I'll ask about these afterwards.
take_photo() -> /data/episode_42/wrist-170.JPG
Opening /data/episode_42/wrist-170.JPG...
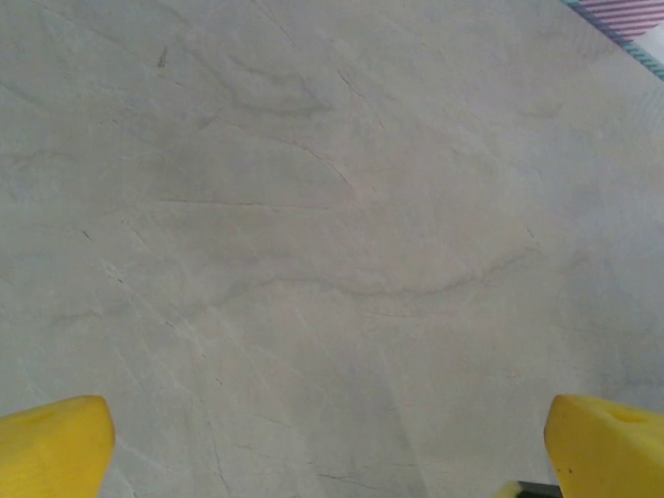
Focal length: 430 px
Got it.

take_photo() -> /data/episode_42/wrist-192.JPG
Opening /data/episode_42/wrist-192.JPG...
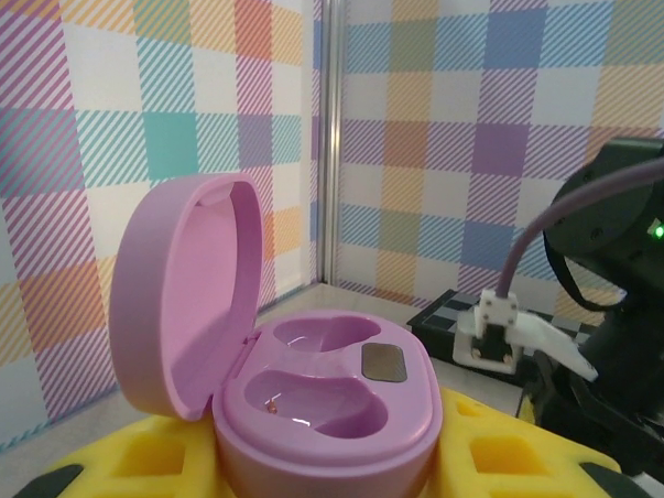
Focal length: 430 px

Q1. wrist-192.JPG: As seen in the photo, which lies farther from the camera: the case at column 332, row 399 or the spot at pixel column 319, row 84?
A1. spot at pixel column 319, row 84

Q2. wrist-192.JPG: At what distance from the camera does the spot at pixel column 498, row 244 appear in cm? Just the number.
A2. 79.7

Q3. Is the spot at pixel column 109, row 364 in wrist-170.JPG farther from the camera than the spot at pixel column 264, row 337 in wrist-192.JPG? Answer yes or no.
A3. yes

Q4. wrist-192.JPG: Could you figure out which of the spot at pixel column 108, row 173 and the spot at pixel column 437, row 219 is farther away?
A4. spot at pixel column 437, row 219

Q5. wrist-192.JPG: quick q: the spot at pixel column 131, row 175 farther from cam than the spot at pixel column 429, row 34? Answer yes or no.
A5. no

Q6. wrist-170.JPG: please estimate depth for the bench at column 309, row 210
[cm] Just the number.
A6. 26.6

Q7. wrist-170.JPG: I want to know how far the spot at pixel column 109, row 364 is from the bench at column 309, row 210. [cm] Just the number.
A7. 13.7

